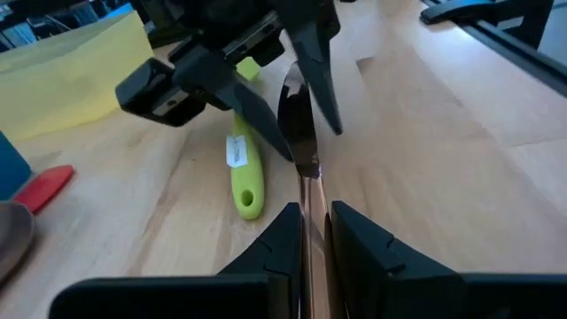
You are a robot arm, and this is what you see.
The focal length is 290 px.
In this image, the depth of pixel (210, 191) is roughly 167 mm.
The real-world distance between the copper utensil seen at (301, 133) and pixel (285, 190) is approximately 32 mm.
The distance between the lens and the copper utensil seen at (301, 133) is 154 mm.
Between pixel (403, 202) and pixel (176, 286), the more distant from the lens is pixel (403, 202).
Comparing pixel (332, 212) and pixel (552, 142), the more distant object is pixel (552, 142).
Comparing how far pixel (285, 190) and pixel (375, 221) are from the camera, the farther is pixel (285, 190).
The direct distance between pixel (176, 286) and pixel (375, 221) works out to 102 mm.
